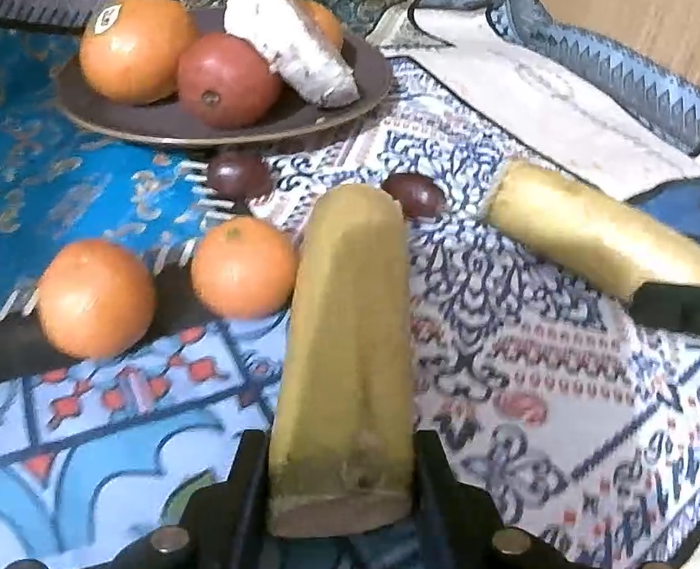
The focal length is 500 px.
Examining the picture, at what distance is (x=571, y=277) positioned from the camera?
0.639ft

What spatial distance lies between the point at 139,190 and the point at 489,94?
0.241 metres

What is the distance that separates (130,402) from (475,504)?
0.098 metres

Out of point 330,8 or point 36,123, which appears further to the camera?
point 330,8

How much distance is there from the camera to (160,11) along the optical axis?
216 mm

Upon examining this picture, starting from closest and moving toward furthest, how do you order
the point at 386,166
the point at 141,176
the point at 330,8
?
the point at 141,176 < the point at 386,166 < the point at 330,8

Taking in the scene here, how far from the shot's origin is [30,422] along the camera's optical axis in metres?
0.117

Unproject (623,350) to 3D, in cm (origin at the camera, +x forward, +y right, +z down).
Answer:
(16.3, 10.0, 2.3)

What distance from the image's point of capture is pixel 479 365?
0.157m

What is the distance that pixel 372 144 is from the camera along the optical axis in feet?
0.809

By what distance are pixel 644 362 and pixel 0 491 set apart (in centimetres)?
21.0

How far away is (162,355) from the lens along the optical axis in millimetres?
145

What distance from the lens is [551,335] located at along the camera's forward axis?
169 mm

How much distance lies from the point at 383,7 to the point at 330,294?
38.8 cm

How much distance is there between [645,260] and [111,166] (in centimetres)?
22.9

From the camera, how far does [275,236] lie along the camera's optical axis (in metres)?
0.154

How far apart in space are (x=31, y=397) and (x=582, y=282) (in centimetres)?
20.5

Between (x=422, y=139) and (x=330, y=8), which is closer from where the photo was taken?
(x=422, y=139)

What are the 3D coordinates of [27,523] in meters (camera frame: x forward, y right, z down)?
(0.096, -0.081, 0.059)

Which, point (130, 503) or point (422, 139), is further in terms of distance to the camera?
point (422, 139)

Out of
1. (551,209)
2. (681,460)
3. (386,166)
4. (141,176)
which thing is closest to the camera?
(681,460)

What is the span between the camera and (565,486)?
0.126 meters

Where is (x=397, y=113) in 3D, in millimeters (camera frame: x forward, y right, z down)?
(272, 27, -97)
